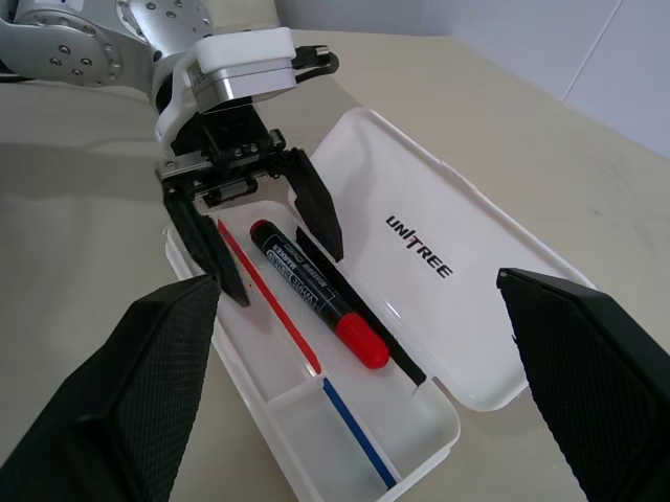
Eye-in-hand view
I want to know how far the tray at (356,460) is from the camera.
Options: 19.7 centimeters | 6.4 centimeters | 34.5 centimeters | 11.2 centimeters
19.7 centimeters
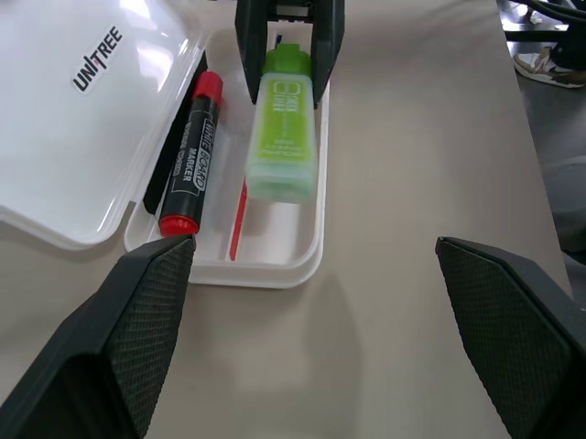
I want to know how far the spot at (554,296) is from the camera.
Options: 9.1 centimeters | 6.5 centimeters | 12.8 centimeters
6.5 centimeters
